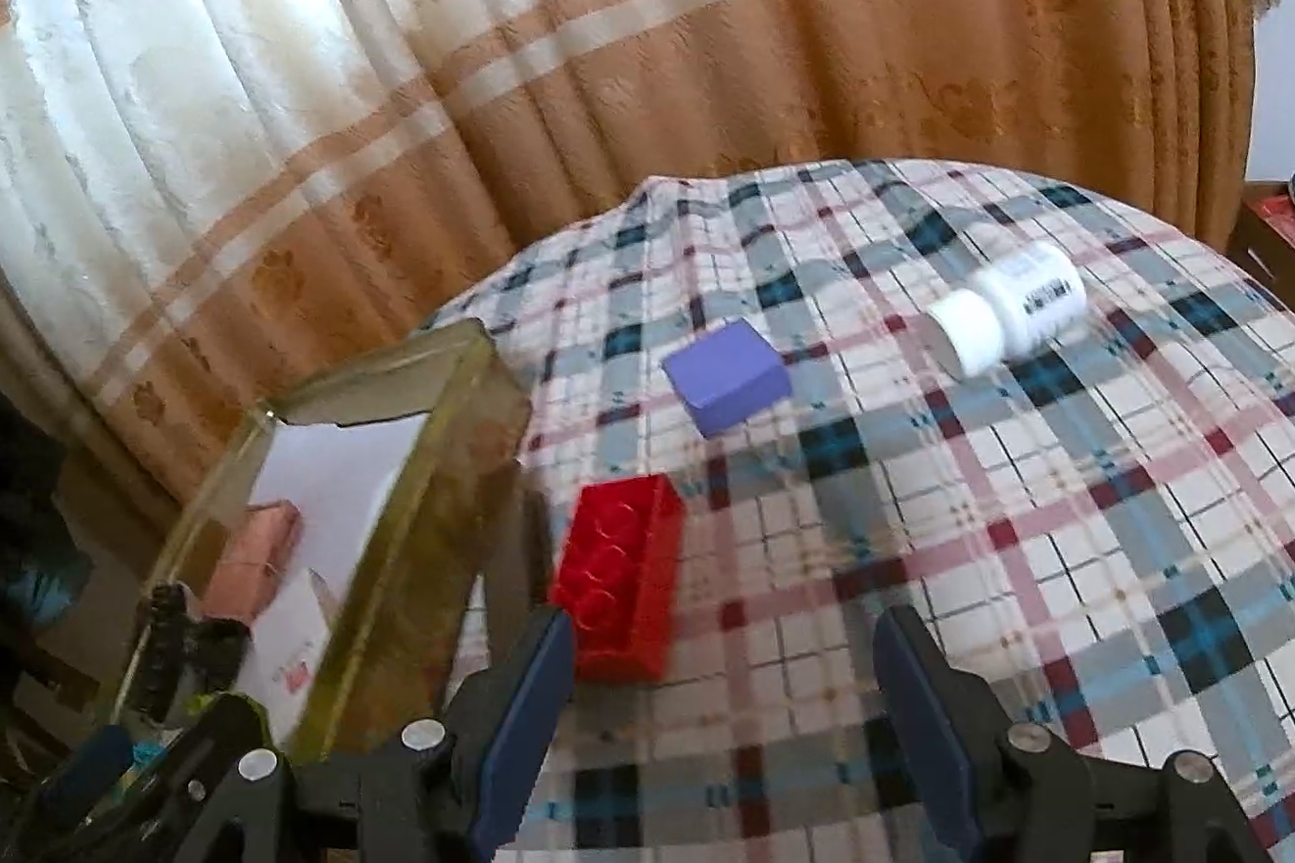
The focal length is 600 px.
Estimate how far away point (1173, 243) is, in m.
0.20
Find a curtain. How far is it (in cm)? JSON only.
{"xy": [616, 29], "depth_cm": 41.8}
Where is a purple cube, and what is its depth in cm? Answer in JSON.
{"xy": [728, 377], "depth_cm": 21.7}
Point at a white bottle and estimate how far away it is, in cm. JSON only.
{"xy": [1009, 308], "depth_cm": 17.9}
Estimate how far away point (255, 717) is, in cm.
14.5
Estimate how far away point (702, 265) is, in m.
0.30
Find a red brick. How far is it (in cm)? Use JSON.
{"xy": [622, 584], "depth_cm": 16.6}
